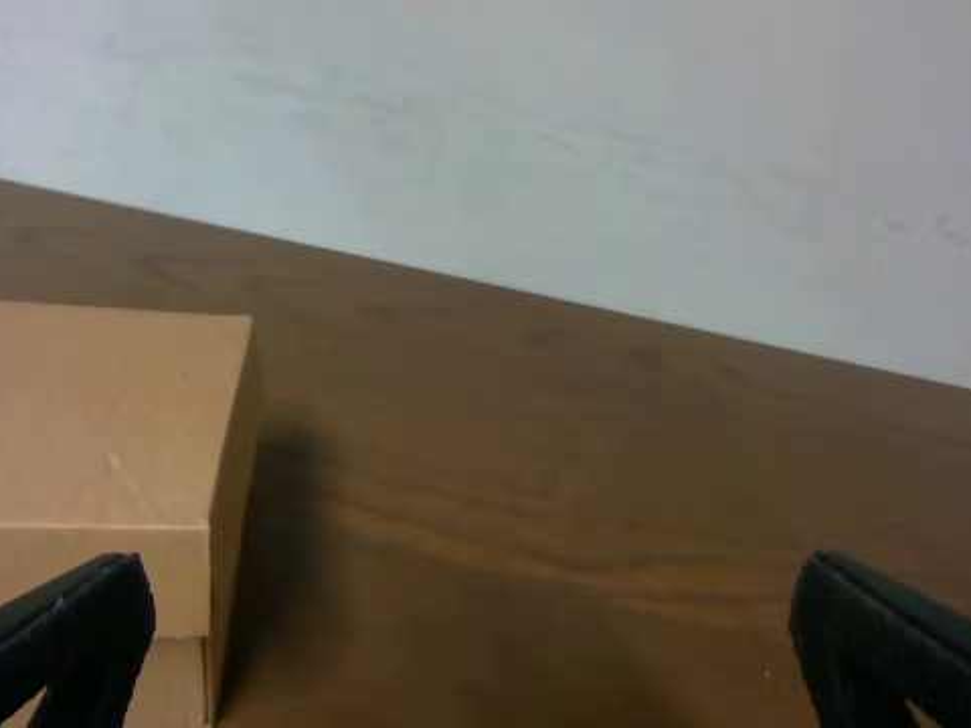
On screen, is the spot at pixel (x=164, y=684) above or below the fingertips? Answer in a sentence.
The spot at pixel (x=164, y=684) appears below the fingertips in the picture.

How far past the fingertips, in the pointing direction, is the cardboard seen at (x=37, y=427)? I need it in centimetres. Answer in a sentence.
The approach depth from the fingertips to the cardboard seen at (x=37, y=427) is about 10.6 cm.

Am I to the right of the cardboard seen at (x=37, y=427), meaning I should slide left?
Yes.

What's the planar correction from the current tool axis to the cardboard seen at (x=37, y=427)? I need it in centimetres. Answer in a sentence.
In the gripper's own frame, pointing the fingers straight at the cardboard seen at (x=37, y=427) calls for a shift of 13.5 cm to the left and 3.4 cm down.

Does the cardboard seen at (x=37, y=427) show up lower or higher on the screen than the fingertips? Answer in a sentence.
In the photo, the cardboard seen at (x=37, y=427) appears higher than the fingertips.

